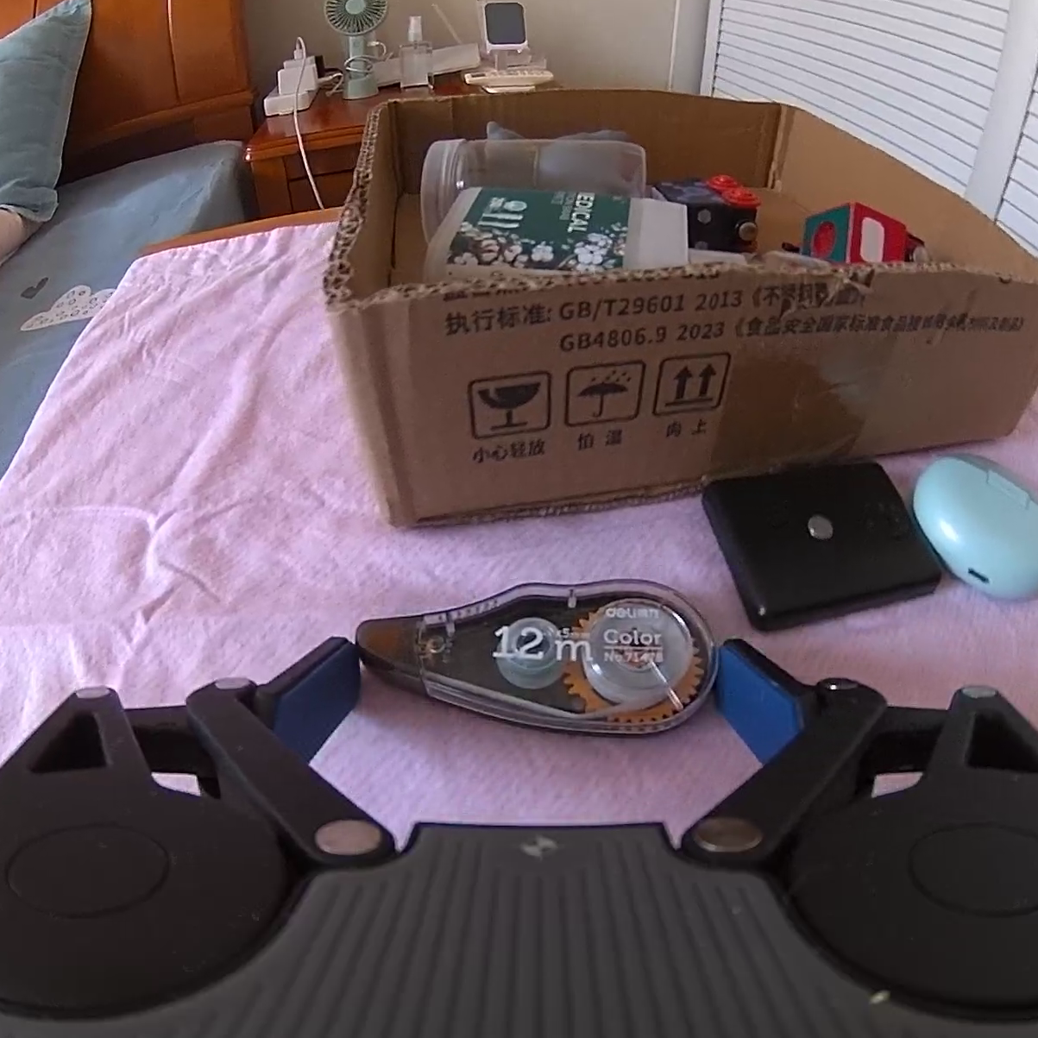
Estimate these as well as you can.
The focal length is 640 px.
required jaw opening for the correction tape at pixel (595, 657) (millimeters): 34
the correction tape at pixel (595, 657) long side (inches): 3.2
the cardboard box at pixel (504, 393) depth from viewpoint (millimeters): 154
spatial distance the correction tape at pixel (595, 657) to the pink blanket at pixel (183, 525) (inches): 5.4
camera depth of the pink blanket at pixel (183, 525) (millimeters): 185
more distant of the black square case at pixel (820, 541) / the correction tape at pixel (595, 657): black square case
